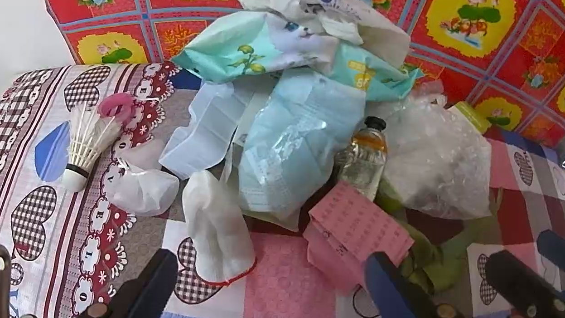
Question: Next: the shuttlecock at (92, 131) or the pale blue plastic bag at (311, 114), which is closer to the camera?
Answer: the pale blue plastic bag

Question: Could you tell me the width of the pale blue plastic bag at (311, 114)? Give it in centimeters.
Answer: roughly 6.9 centimeters

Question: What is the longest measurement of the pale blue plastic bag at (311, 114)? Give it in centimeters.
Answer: roughly 11.5 centimeters

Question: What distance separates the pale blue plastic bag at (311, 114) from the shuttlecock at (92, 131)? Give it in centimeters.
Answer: roughly 22.7 centimeters

